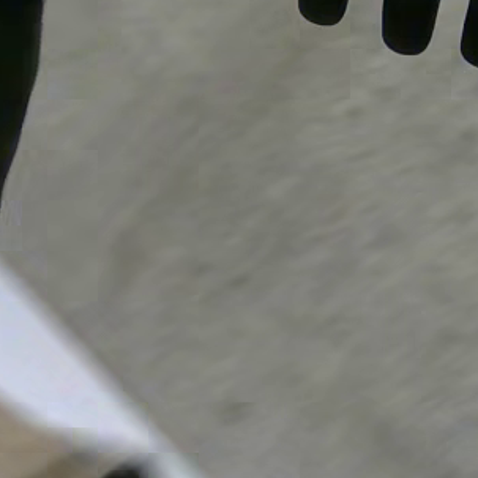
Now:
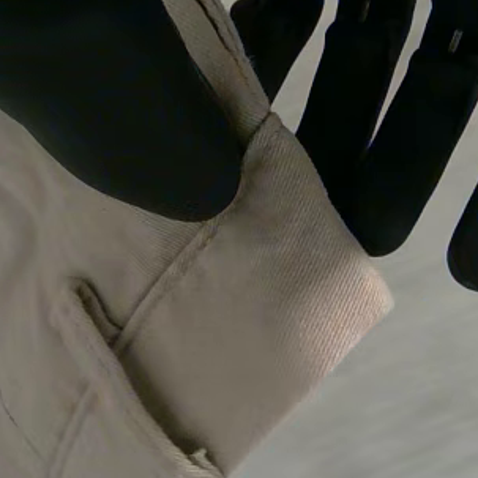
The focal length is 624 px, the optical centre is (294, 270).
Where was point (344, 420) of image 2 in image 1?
[369, 376]
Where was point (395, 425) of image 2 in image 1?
[415, 367]
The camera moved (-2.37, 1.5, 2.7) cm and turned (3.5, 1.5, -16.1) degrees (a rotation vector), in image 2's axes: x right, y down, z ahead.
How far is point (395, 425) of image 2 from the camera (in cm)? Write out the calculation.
Match in image 1: (415, 367)
Lens distortion: small
Corrected for the turn = (415, 367) rotated by (-3.5, -1.5, 16.1) degrees = (363, 433)
Parallax in x = 363 - 395 = -32 px
Pixels from centre = 363 - 294 = 69 px
Depth = (focal length * move right - pixels from centre * move ahead) / parallax = (624 * (-2.37) - 69 * 2.7) / (-32) = (-1478.88 - 186.3) / (-32) = -1665.18 / (-32) = 52.0 cm
